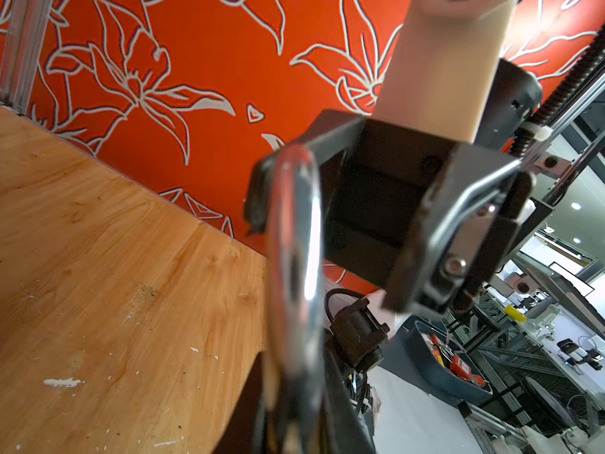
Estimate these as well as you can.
Question: What's the distance to the surface at column 186, row 127 from the camera position? Answer in mm.
Answer: 574 millimetres

Question: Compare the depth of the surface at column 79, row 210 and the surface at column 133, row 364; which is closer to the camera?
Answer: The surface at column 133, row 364

Question: the camera and the surface at column 567, row 177 less than 400 millimetres apart?
Answer: No

